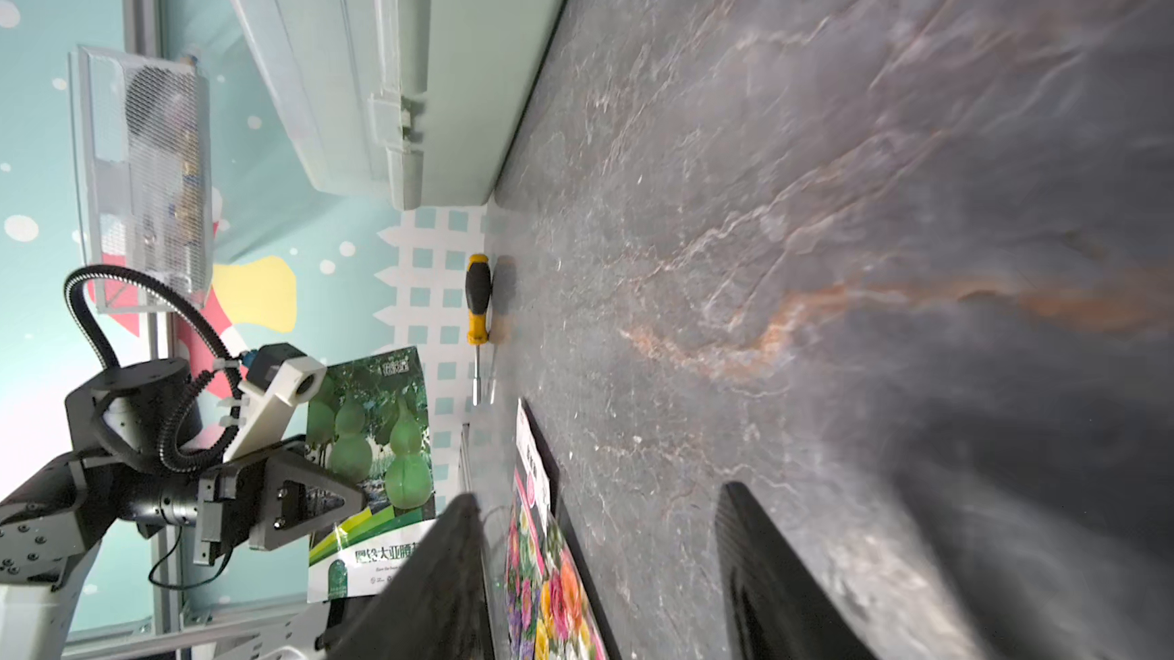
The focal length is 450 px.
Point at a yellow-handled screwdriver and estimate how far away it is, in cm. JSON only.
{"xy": [478, 265], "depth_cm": 56.9}
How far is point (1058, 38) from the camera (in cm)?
6.9
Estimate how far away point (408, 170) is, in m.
0.481
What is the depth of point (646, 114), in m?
0.198
